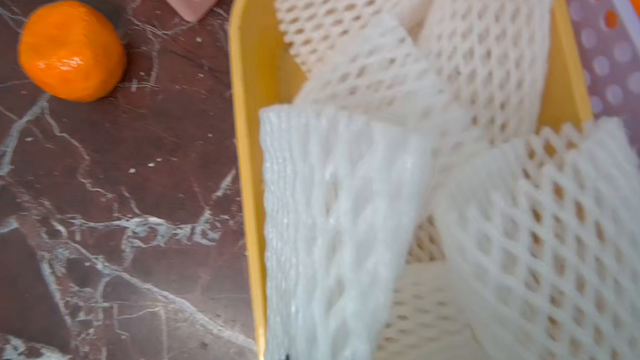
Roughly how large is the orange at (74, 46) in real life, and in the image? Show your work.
Real size ≈ 6.0 cm
Endpoints: (48, 92), (96, 10)
Apparent size = √((96 - 48)² + (92 - 10)²) = 95 px
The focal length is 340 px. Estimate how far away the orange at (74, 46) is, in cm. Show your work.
Distance = focal length × real size / apparent size = 340 × 6.0 / 95 = 21.5 cm
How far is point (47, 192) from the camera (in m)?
0.26
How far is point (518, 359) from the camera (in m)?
0.12
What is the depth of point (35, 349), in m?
0.24
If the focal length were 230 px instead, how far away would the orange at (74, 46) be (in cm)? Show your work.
Distance = focal length × real size / apparent size = 230 × 6.0 / 95 = 14.5 cm
